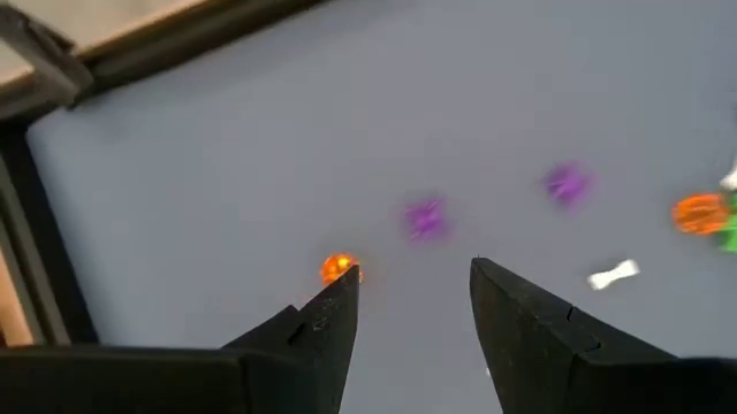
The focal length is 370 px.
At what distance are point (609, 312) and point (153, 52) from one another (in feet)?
1.038

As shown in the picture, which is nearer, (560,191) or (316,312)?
(316,312)

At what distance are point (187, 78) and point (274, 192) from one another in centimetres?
9.3

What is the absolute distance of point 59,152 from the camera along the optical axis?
0.236 m

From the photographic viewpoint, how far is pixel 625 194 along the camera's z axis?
0.221 m

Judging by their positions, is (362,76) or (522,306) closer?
(522,306)

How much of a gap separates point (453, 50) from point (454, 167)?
0.073 meters

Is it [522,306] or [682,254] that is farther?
[682,254]

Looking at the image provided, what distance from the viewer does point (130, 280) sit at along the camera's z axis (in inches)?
9.06

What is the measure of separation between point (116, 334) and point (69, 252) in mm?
60

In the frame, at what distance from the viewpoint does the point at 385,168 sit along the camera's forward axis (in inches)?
8.94

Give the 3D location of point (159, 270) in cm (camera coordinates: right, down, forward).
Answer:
(-13.2, 3.7, 23.0)

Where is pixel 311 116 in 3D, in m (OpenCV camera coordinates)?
(-0.037, -0.058, 0.230)

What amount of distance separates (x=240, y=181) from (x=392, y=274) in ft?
0.359

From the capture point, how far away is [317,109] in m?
0.231

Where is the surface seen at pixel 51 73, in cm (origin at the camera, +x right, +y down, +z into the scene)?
(-18.6, -8.0, 21.4)

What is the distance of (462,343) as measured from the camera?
0.221 meters

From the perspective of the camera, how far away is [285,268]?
0.744ft

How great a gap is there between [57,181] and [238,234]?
0.406ft

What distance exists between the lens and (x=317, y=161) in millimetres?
229

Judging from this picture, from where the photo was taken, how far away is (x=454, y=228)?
0.734ft
